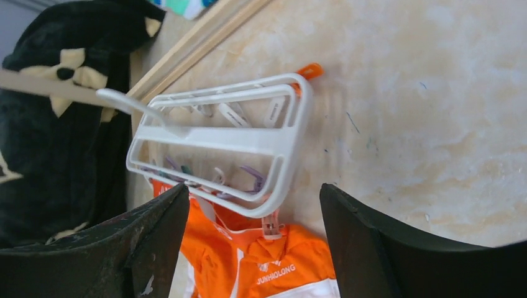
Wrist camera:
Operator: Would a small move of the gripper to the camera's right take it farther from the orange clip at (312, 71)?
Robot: no
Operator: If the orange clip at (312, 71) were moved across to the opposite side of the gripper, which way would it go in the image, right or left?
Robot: left
